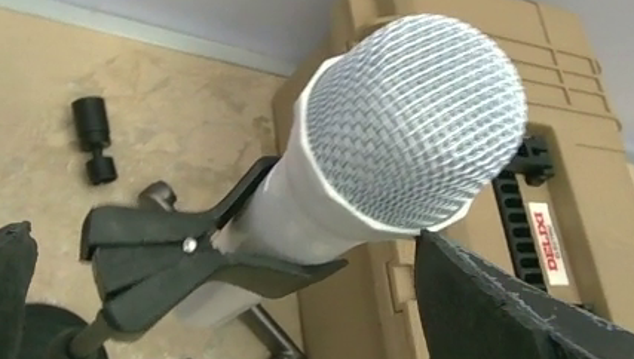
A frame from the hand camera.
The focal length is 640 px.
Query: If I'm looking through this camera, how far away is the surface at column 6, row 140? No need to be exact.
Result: About 0.48 m from the camera.
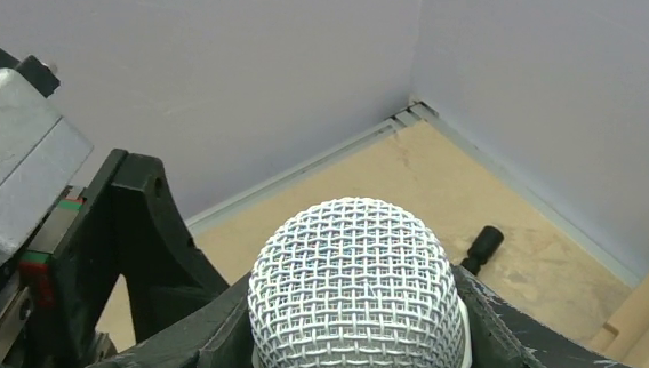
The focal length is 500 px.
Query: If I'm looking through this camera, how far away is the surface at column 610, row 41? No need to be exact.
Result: About 0.48 m from the camera.
